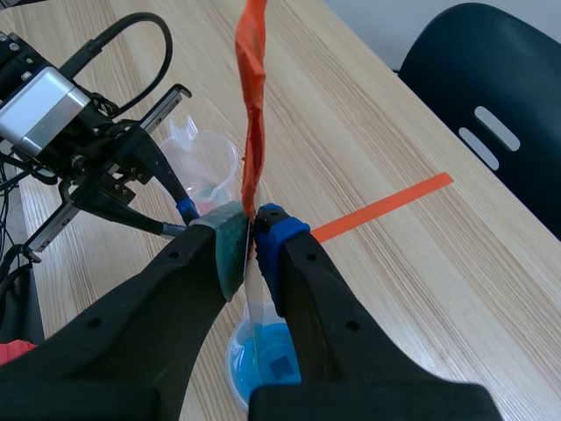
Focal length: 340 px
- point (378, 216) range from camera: 17.8 in.
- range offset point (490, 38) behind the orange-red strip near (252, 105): 18.1 in.
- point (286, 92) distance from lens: 22.2 in.
